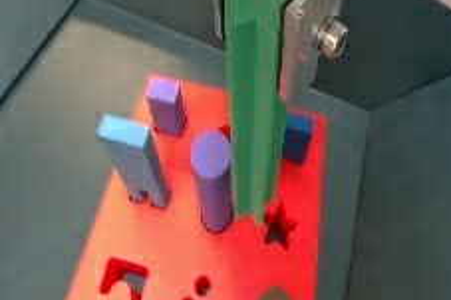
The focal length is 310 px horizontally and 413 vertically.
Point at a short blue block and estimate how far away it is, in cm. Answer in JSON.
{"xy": [132, 148], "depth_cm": 25.1}
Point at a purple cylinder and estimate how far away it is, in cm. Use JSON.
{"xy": [211, 153], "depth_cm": 24.7}
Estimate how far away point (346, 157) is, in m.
0.42
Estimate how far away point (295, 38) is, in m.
0.11
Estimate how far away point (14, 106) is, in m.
0.43
